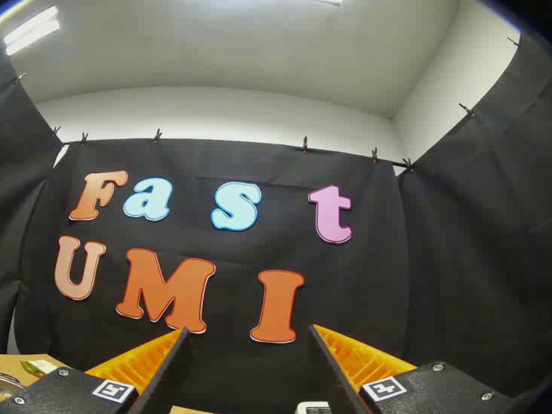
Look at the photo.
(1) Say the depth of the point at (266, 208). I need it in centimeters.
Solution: roughly 82.2 cm
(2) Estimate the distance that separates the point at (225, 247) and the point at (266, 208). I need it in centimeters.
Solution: roughly 20.6 cm
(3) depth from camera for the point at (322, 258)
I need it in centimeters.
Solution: roughly 76.7 cm
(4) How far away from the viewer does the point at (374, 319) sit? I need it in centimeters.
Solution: roughly 69.7 cm
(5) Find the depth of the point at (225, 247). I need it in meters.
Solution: roughly 0.733 m
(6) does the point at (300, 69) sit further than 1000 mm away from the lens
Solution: yes
